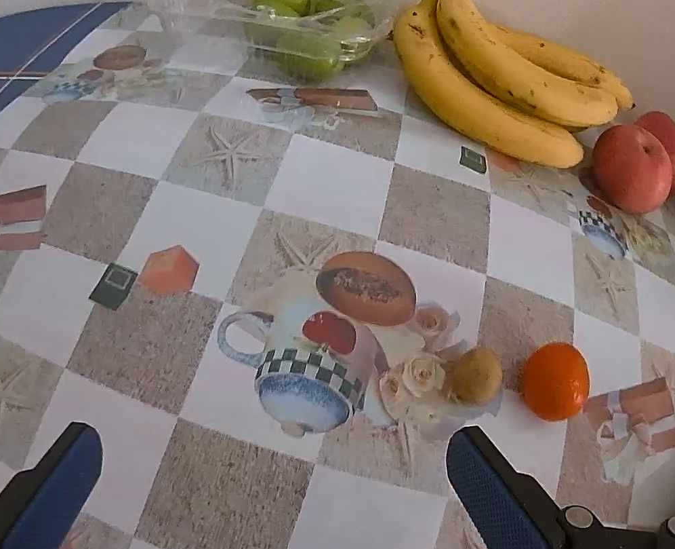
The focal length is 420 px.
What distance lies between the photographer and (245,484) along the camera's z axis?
16.3cm

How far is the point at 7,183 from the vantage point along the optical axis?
0.707 feet

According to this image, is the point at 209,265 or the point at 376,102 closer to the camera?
the point at 209,265

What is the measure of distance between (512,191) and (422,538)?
22.1 centimetres

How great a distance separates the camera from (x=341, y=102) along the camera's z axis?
0.945 ft

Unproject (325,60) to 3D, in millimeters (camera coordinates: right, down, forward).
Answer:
(-4, -155, 274)

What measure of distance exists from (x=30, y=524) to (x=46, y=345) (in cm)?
15.2

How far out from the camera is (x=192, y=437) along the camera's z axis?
0.554 ft

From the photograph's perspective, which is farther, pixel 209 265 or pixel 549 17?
pixel 549 17

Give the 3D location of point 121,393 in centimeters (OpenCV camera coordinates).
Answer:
(-10.1, 5.6, 17.2)

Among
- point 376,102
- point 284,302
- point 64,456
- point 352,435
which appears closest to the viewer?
point 64,456

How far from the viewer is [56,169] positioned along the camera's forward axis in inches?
8.84

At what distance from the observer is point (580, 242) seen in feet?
0.843

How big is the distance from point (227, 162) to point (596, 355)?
0.846 feet

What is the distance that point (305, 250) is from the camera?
223mm

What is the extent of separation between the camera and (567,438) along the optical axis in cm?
19.4

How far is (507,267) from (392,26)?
18.9 centimetres

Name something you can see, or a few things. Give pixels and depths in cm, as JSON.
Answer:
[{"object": "small brown fruit", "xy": [474, 374], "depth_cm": 18.3}]
